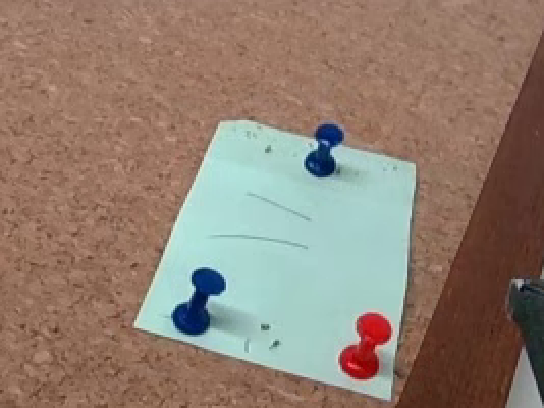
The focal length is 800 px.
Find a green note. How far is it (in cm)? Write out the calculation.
Location: (286, 235)
Opposite edges: (178, 218), (407, 285)
Apparent size = sqrt((407 - 178)^2 + (285 - 218)^2) = 239 px
Real size ≈ 5.0 cm
Distance from the camera = focal length * real size / apparent size = 800 * 5.0 / 239 = 16.7 cm
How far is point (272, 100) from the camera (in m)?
0.213
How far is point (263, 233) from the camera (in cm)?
17.4
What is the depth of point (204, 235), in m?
0.173
